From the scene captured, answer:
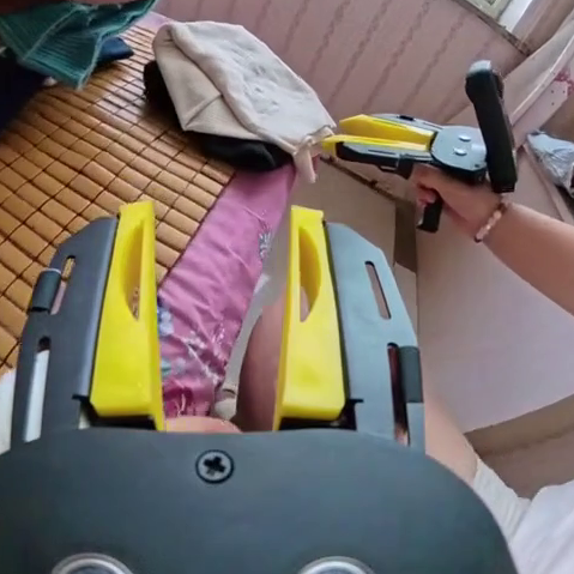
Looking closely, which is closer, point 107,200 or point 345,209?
point 107,200

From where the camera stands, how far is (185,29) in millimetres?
496

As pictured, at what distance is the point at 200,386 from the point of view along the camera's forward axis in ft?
1.337

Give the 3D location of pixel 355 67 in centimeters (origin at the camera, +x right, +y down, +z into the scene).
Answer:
(37.3, -103.1, 139.8)

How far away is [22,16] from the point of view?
26.6 cm

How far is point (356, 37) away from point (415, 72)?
33.4cm

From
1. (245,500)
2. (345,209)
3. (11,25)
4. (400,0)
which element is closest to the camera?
(245,500)

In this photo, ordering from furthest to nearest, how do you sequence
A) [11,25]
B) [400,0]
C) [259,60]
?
[400,0], [259,60], [11,25]

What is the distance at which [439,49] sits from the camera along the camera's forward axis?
123.0 centimetres

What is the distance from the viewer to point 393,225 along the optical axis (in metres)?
1.852

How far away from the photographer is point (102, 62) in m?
0.525

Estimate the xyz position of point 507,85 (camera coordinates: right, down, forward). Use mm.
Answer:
(1071, -831, 1207)

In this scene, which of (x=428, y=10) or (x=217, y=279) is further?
(x=428, y=10)

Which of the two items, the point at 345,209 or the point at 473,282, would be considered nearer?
the point at 473,282

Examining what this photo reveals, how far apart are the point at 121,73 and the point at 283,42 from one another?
44.76 inches

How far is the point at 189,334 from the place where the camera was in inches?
16.13

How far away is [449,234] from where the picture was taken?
1600mm

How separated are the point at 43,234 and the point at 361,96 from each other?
1.628 m

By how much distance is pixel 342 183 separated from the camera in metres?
1.835

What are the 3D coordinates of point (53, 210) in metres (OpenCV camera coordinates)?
(-0.317, -0.090, 0.379)

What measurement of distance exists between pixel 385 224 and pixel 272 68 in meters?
1.322

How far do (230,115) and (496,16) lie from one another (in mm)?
1666

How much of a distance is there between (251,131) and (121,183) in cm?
24.8
